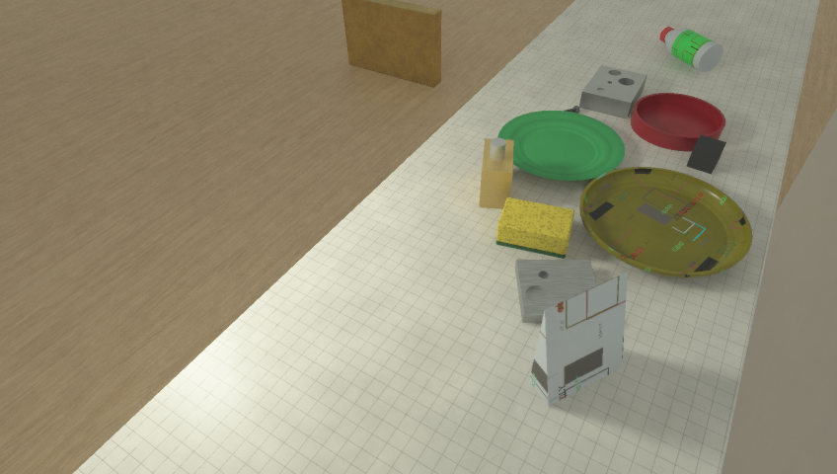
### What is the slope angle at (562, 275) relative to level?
0°

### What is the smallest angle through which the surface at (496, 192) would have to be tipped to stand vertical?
0°

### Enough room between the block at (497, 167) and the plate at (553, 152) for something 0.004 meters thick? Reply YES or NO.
YES

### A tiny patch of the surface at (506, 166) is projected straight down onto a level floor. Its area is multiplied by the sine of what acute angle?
90°

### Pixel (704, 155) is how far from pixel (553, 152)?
0.219 meters

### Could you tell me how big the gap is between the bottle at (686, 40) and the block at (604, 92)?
0.131 meters

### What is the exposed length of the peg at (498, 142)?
0.024 meters

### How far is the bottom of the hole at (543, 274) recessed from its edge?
0.007 meters

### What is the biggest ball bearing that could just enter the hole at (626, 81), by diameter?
0.028 meters

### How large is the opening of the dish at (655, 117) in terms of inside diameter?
0.133 meters

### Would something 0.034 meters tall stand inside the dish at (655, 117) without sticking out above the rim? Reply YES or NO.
NO

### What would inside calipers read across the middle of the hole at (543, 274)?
0.013 meters

